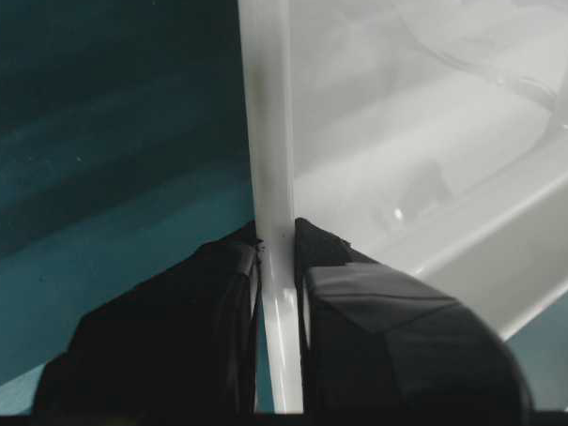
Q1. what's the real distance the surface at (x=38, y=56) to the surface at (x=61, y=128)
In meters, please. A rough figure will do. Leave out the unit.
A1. 0.02

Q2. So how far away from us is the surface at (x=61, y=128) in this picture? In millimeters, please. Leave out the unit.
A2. 148

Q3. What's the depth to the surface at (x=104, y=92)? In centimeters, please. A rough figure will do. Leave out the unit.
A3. 15

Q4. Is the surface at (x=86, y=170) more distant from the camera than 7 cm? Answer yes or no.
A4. yes

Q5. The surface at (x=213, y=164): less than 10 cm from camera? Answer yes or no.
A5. no

